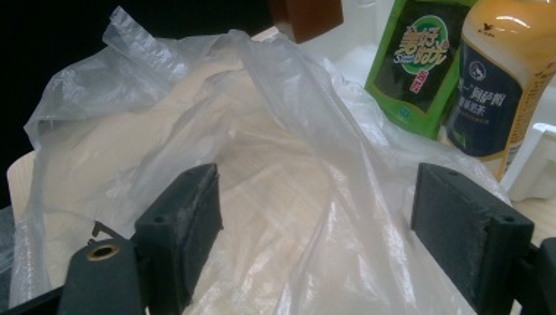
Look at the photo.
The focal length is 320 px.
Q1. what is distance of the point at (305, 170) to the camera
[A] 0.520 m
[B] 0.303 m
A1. B

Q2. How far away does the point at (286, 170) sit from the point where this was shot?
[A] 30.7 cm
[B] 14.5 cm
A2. A

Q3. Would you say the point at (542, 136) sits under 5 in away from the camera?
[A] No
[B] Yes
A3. A

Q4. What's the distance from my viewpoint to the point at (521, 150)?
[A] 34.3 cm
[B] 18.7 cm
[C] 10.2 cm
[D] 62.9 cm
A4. B

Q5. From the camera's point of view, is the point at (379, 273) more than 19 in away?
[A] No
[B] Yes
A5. A

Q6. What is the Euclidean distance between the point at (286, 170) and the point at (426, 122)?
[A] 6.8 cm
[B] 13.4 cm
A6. B

